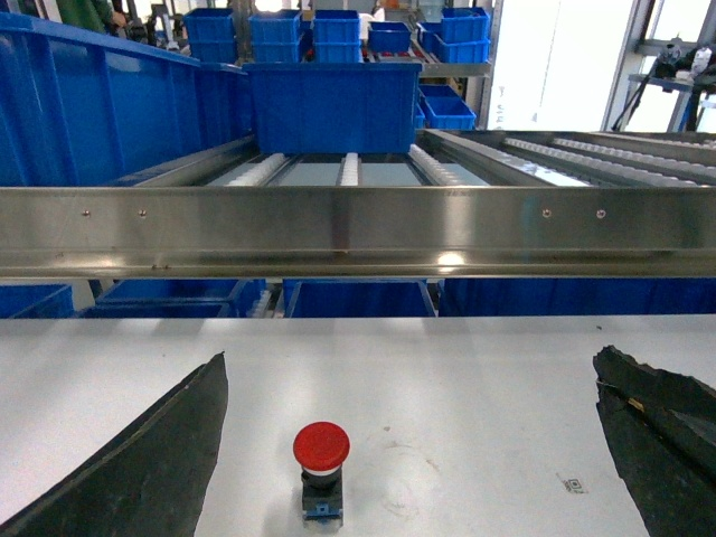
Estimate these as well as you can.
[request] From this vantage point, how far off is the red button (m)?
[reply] 0.291 m.
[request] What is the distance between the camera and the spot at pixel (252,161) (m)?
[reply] 0.876 m.
